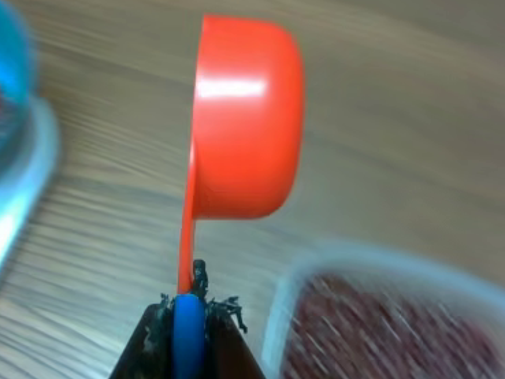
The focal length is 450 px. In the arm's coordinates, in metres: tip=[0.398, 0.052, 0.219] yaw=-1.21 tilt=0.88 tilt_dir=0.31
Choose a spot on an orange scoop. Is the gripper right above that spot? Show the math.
Orange scoop: pixel (248, 107)
Spot straight below the gripper: (179, 364)
Error right in the picture ≈ 0.010 m
Error up in the picture ≈ 0.047 m
Picture right, in the arm's axes = (cos(yaw), sin(yaw)) = (cos(-1.21), sin(-1.21)) = (0.353, -0.936)
Picture up, in the arm's axes = (-sin(yaw), cos(yaw)) = (0.936, 0.353)
Move = error right × picture right + error up × picture up = 0.010 × (0.353, -0.936) + 0.047 × (0.936, 0.353) = (0.048, 0.007) m
Target = tip + move = (0.398, 0.052) + (0.048, 0.007) = (0.446, 0.059) m
Distance to move = √(0.048² + 0.007²) = 0.049 m
Lined up (within 0.02 m)? 0.049 ≥ 0.02, so no
